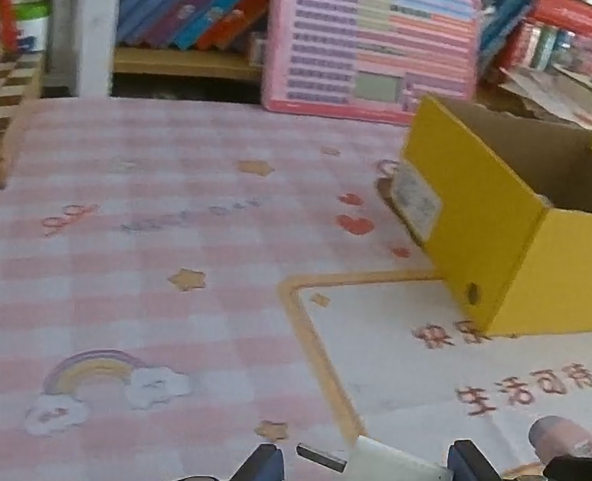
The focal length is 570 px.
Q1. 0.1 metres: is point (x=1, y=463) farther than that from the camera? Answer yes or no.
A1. yes

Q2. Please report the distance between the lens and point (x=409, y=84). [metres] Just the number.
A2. 0.773

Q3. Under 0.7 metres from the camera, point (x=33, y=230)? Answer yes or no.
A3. yes

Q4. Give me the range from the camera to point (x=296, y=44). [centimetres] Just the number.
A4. 71.1

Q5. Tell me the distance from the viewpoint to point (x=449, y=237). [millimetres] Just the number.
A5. 468

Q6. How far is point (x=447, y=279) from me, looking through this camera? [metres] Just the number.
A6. 0.467

